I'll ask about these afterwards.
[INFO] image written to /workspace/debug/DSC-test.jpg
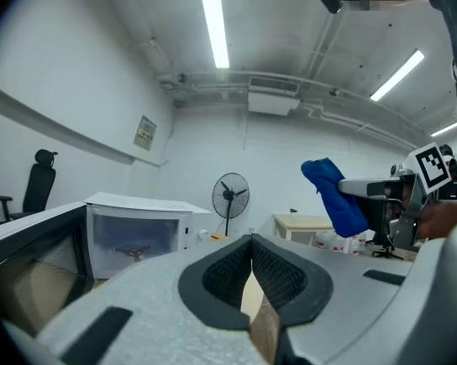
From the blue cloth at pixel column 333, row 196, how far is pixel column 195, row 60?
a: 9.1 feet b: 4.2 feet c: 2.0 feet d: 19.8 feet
a
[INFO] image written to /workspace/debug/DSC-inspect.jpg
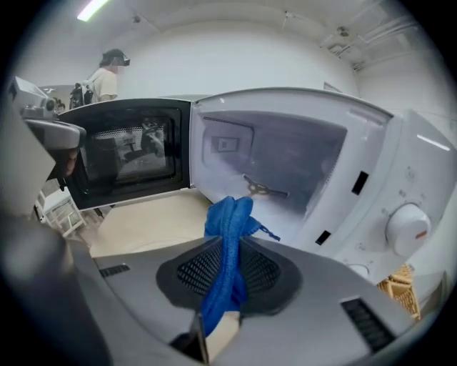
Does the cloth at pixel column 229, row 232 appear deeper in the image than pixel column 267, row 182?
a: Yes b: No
b
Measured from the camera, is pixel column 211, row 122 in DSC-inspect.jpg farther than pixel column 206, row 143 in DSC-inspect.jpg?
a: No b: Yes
a
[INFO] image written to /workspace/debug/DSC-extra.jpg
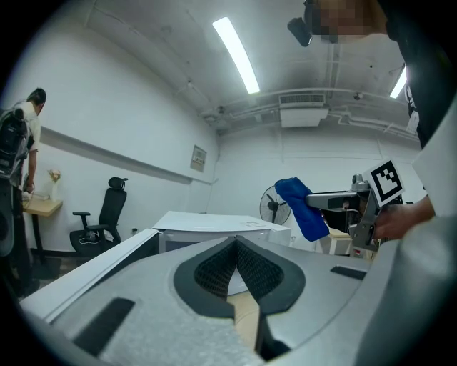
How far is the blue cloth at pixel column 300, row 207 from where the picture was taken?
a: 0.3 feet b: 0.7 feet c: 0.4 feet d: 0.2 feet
b
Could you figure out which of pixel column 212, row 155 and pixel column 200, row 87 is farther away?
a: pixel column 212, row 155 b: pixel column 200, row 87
a
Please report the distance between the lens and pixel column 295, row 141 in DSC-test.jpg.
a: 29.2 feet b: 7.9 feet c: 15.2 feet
b
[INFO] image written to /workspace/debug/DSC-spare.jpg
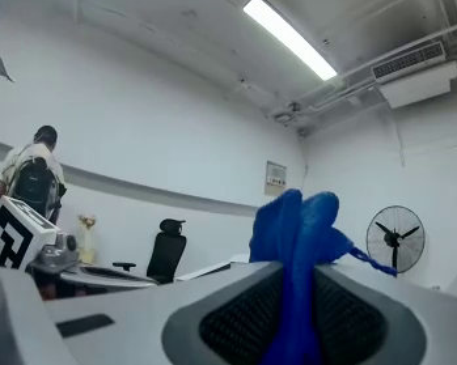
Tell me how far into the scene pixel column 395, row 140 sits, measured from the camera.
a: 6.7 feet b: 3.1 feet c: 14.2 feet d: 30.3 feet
a
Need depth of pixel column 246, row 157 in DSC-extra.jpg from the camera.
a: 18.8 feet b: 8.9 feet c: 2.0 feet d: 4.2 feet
b
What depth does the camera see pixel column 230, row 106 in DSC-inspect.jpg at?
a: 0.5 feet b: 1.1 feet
a
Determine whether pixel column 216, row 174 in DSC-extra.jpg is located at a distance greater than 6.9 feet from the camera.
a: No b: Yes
b
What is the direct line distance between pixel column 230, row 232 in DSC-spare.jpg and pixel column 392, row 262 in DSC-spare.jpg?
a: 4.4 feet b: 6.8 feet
b
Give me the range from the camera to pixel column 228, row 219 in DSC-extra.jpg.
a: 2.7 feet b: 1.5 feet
b
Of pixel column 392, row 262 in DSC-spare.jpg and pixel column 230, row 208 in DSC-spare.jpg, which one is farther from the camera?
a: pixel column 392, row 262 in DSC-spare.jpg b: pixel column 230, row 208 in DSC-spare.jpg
b
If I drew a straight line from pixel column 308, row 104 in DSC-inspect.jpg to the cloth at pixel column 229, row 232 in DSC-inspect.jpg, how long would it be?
0.5 feet
